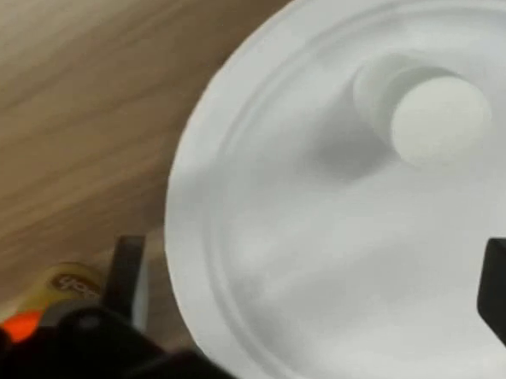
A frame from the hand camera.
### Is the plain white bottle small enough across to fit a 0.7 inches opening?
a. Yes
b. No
b. No

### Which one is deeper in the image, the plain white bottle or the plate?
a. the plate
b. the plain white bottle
a. the plate

